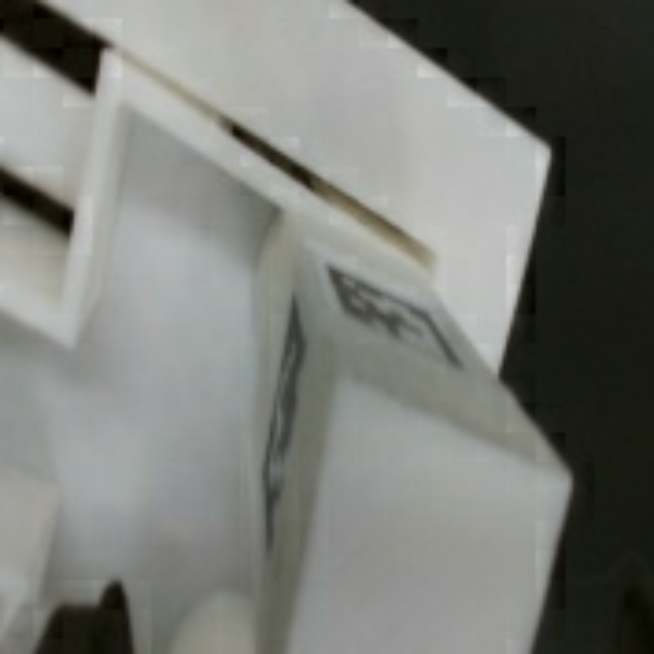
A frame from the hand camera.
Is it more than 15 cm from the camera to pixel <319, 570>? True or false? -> false
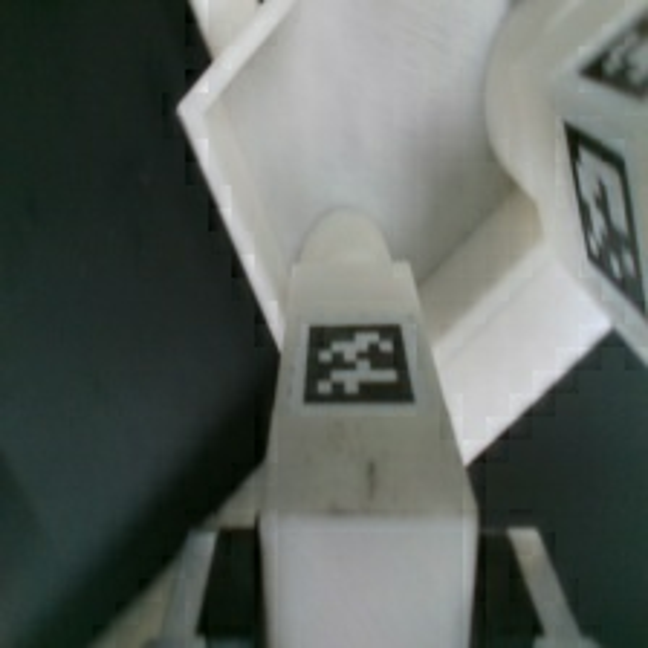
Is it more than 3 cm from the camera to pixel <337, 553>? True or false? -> true
